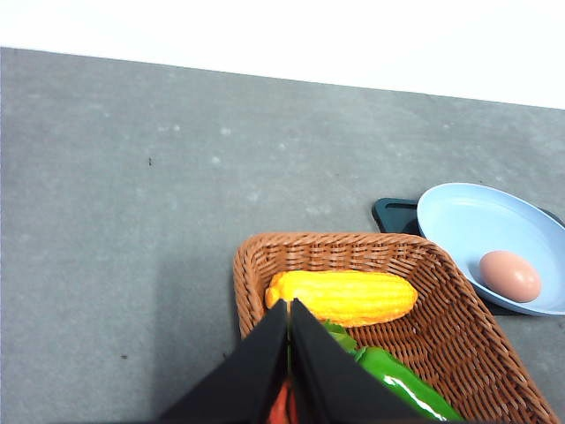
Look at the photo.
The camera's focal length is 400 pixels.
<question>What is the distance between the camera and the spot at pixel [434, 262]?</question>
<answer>14.4in or so.</answer>
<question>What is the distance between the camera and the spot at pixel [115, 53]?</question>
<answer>26.3in or so.</answer>
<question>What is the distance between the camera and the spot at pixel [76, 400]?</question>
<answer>10.8in or so.</answer>
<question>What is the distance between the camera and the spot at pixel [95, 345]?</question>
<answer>12.0in or so.</answer>
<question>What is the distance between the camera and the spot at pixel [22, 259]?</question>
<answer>13.7in or so.</answer>
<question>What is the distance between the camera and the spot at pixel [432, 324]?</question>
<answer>13.9in or so.</answer>
